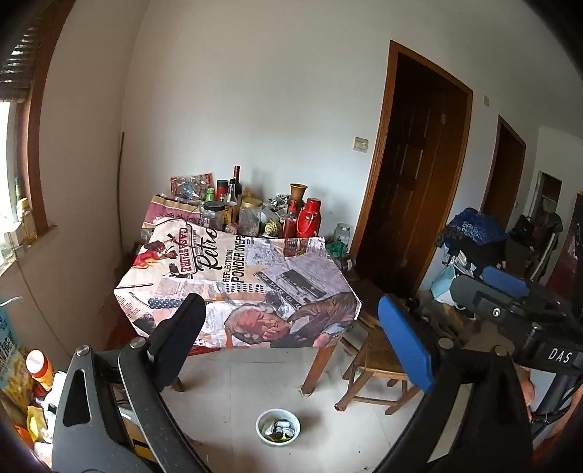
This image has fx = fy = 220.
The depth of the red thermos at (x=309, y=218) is 0.961 m.
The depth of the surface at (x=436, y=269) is 1.673 m.
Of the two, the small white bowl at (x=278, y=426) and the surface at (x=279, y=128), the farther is the surface at (x=279, y=128).
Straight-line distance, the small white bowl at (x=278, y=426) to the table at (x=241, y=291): 0.685 m.
